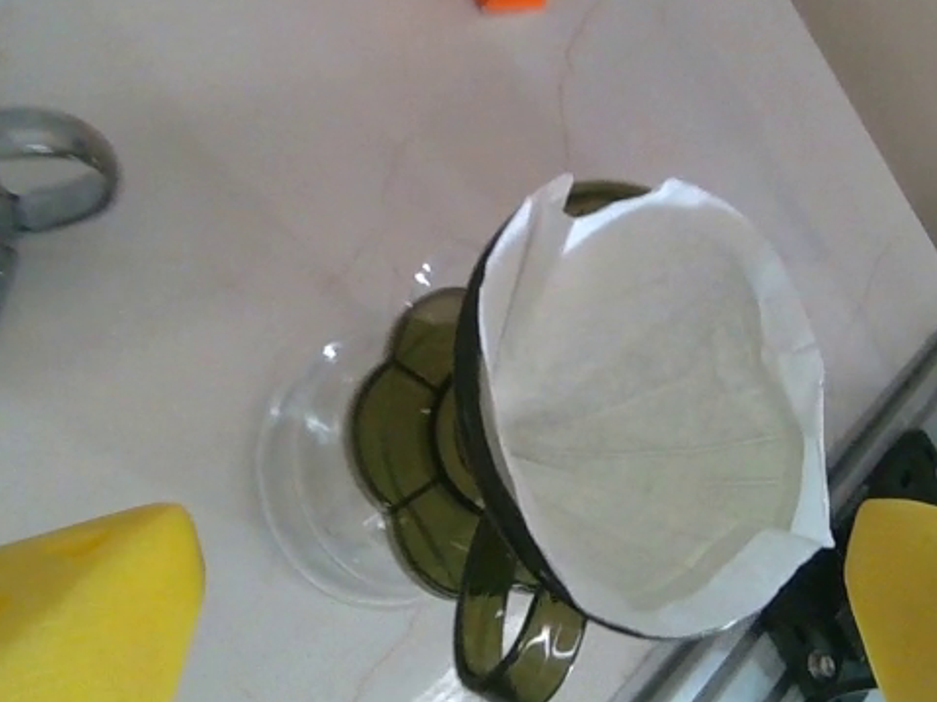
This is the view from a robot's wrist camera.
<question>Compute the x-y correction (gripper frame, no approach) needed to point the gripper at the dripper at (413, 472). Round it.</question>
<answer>3 centimeters to the left, 8 centimeters down</answer>
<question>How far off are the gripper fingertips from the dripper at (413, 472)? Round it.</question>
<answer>13 centimeters</answer>
